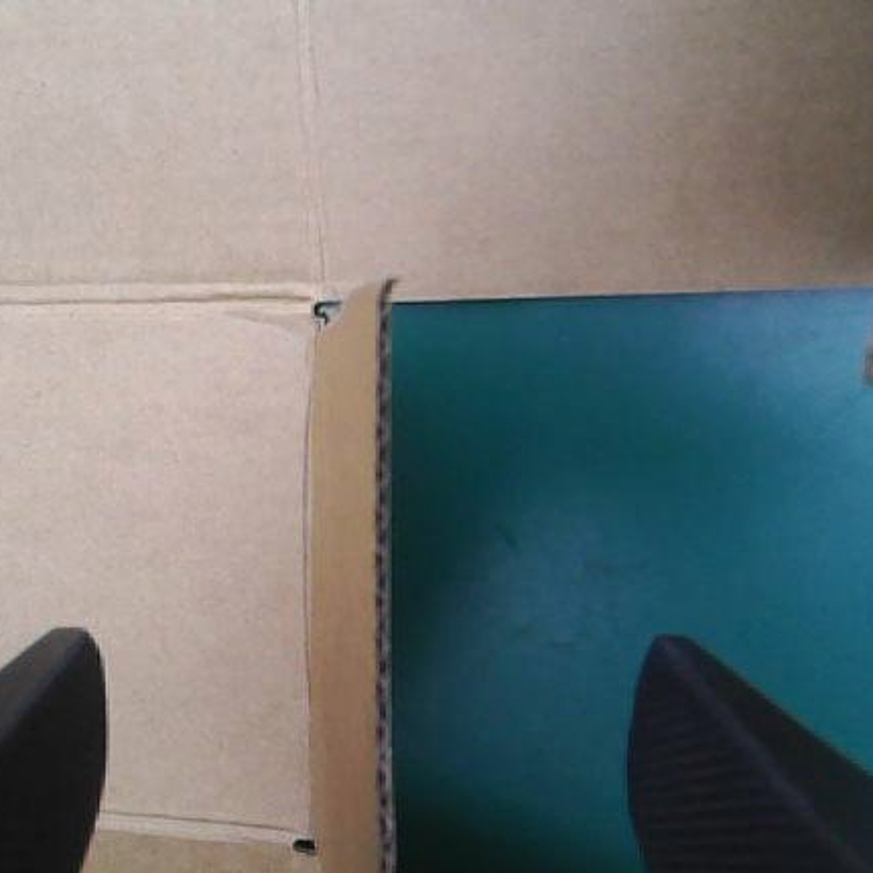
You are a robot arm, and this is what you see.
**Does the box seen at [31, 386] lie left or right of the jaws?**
left

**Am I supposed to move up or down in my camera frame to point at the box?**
up

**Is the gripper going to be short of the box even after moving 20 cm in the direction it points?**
No

